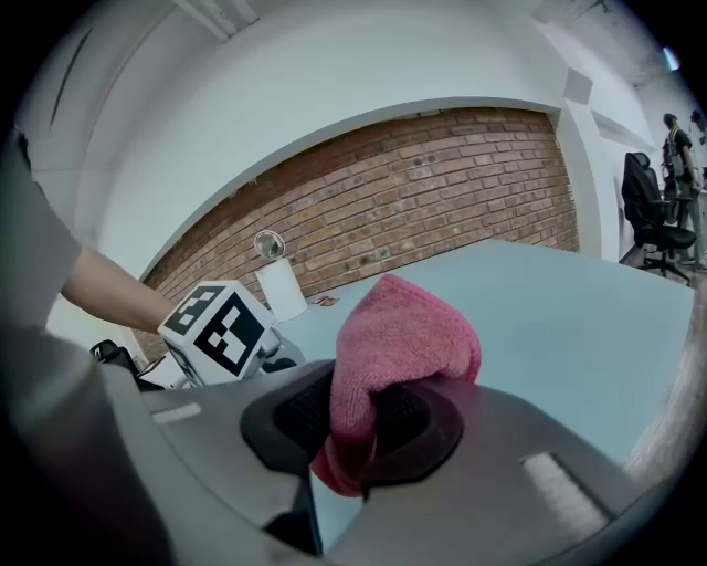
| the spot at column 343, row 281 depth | 80.7 centimeters. |
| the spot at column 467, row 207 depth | 66.5 centimeters. |
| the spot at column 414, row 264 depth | 71.7 centimeters. |
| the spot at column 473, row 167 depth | 61.2 centimeters. |
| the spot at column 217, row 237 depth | 80.9 centimeters. |
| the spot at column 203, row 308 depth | 9.4 centimeters. |
